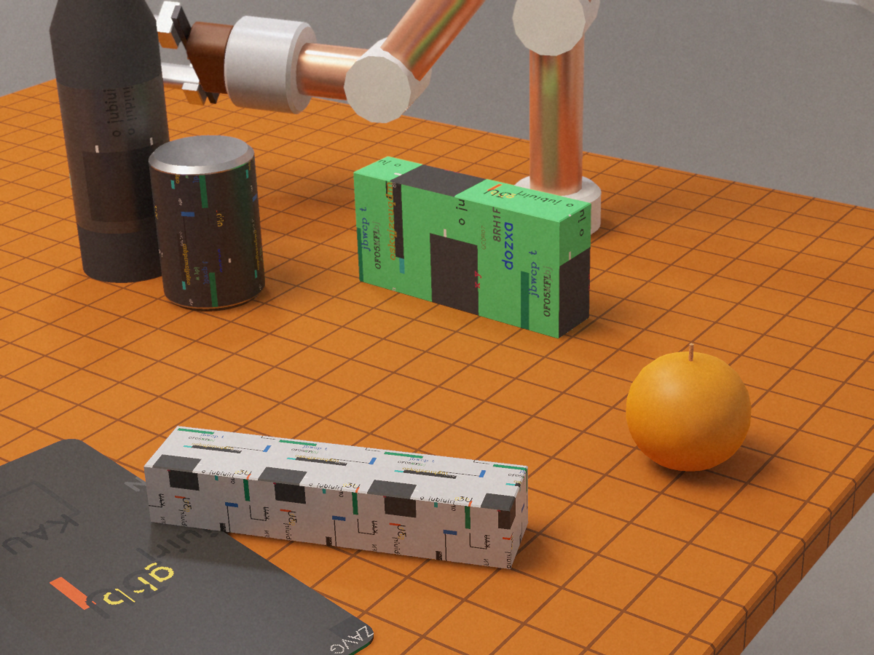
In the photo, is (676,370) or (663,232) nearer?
(676,370)

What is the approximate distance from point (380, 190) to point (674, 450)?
0.335 m

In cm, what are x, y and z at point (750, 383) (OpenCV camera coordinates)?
(20.0, 3.6, 97.3)

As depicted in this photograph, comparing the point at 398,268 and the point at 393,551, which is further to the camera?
the point at 398,268

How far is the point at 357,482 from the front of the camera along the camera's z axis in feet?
2.638

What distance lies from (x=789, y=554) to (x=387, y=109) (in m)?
0.528

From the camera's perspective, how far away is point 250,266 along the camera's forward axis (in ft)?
3.575

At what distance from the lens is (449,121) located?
13.355 ft

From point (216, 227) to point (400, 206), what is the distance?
130 millimetres

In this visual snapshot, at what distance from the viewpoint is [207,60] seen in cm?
120.9

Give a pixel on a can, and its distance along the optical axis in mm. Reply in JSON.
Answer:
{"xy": [207, 222], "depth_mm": 1058}

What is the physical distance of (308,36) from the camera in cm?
121.6

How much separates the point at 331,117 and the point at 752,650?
99.1 cm

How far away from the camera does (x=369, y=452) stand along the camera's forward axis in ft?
2.728

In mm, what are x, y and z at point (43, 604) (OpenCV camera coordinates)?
(-201, 141, 777)

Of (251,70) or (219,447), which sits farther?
(251,70)

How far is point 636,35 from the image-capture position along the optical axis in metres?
4.784

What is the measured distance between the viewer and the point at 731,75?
437.4 centimetres
